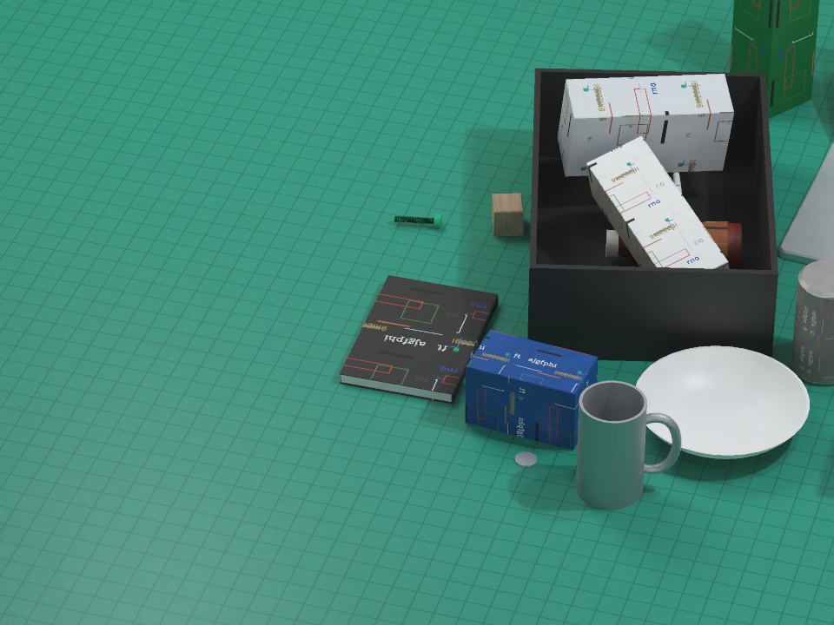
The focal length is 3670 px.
[request] Estimate the real-world distance between the box at (649, 112) and the bowl at (724, 400). (Unit: m)
[reply] 0.36
[request] Is the bowl at (724, 400) nearer than 7m to the camera or not?
[reply] Yes
[request] Tell me if the block at (507, 214) is nearer to the camera than 10m.
[reply] Yes
[request] Point (561, 362) — depth in m?
[reply] 3.79
[request] Let me know the depth of the bolt at (421, 220). (Unit: m)
[reply] 4.10
[request] the depth at point (829, 556) in m?
[reply] 3.66
[request] Where along the depth axis is the box at (649, 112), counting from the camera in m?
[reply] 4.02
